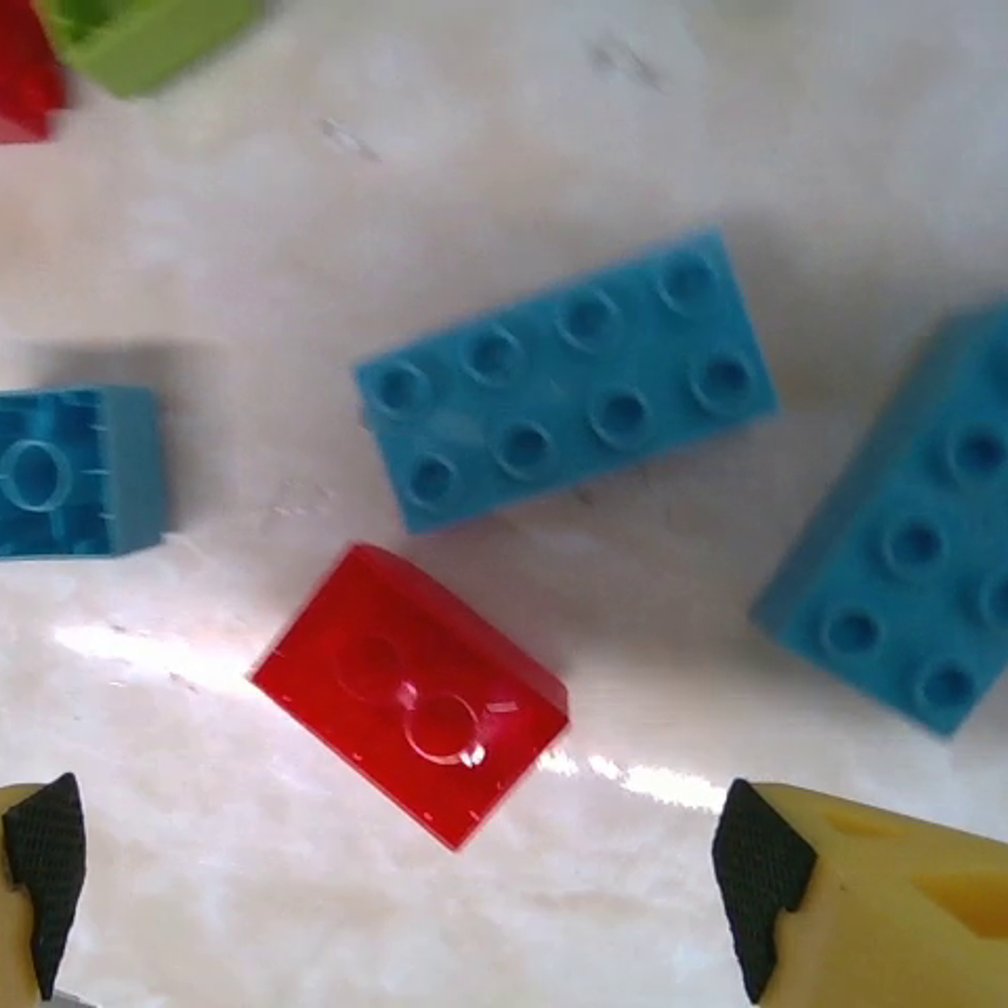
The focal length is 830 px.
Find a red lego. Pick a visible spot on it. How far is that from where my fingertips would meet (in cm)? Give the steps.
Where the fingertips would meet: pixel (396, 825), depth: about 9.3 cm
Red lego: pixel (387, 666), depth: about 14.3 cm
Ahead = object depth - fingertip depth = 14.3 - 9.3 = 5.0 cm
Right of the fingertips: about -0.1 cm
Down from the fingertips: about -0.9 cm
Straight-line distance = sqrt(ahead^2 + right^2 + down^2) = sqrt(5.0^2 + (-0.1)^2 + (-0.9)^2) = 5.1 cm
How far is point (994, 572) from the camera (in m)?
0.13
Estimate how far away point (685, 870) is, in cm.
15.9
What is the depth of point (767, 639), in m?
0.15
